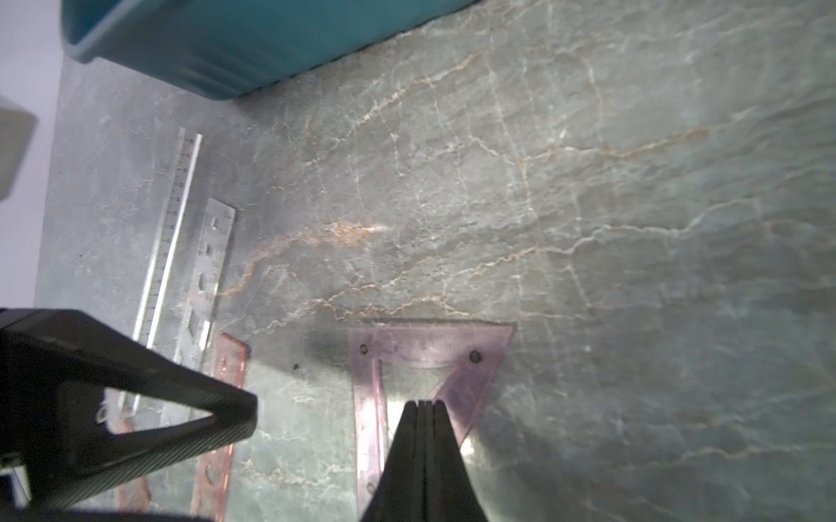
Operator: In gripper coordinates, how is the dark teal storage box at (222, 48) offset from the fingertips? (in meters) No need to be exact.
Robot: Left by 0.09 meters, up by 0.11 meters, forward by 0.09 meters.
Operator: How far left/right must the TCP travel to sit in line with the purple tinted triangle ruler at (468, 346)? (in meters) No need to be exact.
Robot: Right by 0.02 meters.
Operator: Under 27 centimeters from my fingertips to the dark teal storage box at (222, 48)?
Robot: Yes.
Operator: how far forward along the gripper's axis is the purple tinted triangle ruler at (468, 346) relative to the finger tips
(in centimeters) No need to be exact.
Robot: ~2 centimeters.
